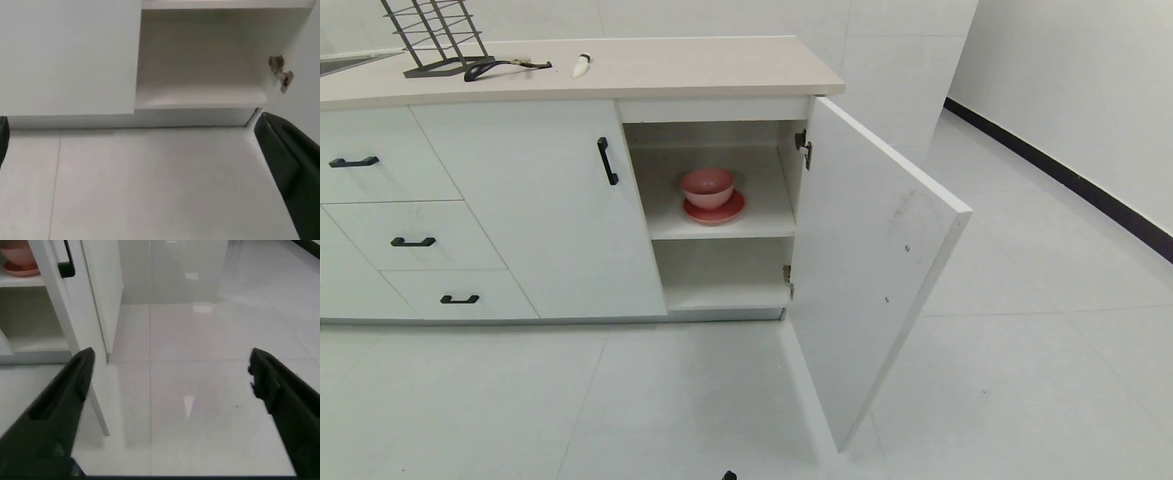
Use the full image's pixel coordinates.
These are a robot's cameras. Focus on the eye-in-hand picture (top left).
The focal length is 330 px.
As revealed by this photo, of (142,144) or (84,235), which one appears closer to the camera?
(84,235)

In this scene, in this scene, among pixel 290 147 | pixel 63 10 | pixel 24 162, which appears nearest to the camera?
pixel 290 147

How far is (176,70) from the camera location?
1016mm

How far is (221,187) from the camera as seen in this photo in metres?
0.88

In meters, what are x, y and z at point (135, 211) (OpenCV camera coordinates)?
(-0.060, 0.229, 0.796)

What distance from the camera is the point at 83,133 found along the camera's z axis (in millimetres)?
948

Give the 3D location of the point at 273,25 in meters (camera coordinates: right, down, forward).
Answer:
(0.287, -0.241, 0.901)

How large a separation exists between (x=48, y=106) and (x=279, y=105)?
606 millimetres

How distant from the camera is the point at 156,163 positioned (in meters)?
0.91

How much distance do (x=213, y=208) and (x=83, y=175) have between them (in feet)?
1.15

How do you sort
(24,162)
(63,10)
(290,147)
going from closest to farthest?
1. (290,147)
2. (63,10)
3. (24,162)

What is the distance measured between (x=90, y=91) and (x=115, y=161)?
21.2 cm

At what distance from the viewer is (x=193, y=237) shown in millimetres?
769

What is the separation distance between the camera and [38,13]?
65.1 centimetres

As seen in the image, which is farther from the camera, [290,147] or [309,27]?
[309,27]

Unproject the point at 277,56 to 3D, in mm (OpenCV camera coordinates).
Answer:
(298, -162, 898)

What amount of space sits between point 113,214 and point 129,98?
0.987 ft

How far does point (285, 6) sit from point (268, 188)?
447 mm

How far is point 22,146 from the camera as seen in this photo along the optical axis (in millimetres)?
888

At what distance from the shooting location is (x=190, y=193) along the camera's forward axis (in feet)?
2.80

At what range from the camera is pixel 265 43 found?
0.94m

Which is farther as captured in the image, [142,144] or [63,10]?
[142,144]

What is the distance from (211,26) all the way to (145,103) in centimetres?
46.2
